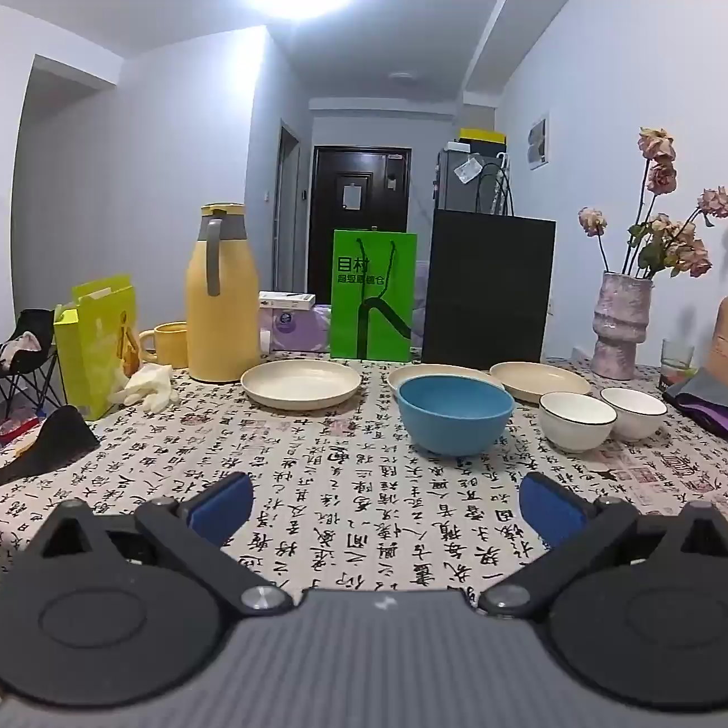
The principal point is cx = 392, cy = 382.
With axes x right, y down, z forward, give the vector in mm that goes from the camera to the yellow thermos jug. -287, -159, 679
